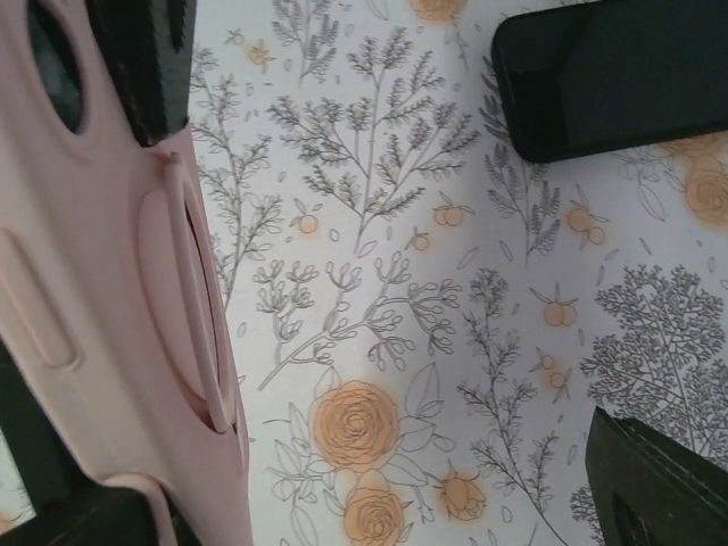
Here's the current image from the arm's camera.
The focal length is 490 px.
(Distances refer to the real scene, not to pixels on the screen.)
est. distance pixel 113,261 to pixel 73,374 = 15 millimetres.
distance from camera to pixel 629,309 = 218 millimetres.
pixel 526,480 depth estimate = 209 millimetres.
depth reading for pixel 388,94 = 248 millimetres.
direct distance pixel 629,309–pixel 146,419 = 214 millimetres.
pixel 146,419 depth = 70 millimetres.
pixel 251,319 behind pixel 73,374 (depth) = 169 millimetres.
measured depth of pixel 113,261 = 65 millimetres.
